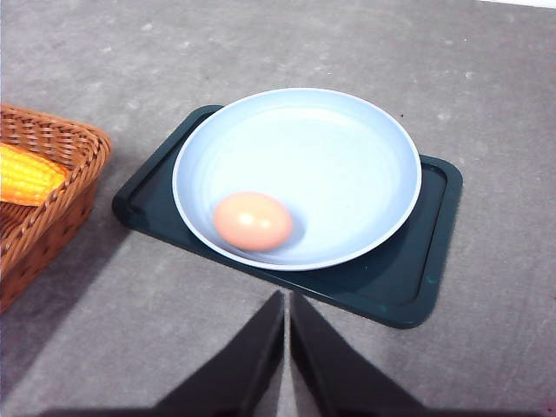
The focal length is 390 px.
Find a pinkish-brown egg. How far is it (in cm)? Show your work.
Position in the image: (253, 221)
Endpoints: (213, 221), (292, 221)
Size in pixels = 292 - 213 = 79 px
True size ~ 5.6 cm
Distance = focal length * true size / size in pixels = 390 * 5.6 / 79 = 27.6 cm
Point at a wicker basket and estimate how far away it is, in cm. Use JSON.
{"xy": [52, 143], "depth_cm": 32.6}
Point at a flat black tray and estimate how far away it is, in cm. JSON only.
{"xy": [408, 278], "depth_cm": 28.0}
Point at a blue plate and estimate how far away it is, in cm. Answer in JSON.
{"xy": [347, 166], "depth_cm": 34.6}
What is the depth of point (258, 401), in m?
0.068
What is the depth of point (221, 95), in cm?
43.8
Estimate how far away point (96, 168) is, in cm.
28.5
